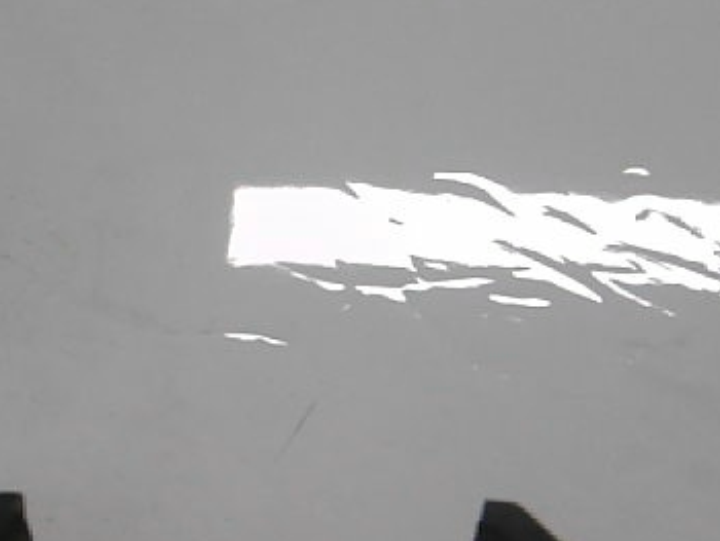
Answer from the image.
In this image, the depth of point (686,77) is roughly 305mm.
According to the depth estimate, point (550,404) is 261mm from the camera.
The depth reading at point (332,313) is 262mm.
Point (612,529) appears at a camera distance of 251mm.
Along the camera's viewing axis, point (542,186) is 285mm out.
